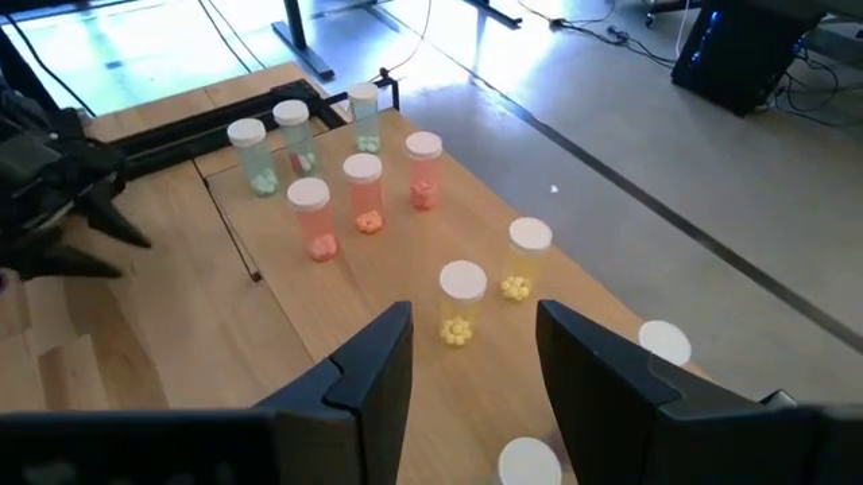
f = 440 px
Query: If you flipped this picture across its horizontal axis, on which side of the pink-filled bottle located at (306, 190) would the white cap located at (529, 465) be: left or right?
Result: Right.
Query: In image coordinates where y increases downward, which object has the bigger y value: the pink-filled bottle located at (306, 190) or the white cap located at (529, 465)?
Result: The white cap.
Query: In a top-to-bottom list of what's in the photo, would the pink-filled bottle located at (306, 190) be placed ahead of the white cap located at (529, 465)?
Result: Yes.
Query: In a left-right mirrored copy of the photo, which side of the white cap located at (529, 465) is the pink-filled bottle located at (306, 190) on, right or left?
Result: Right.
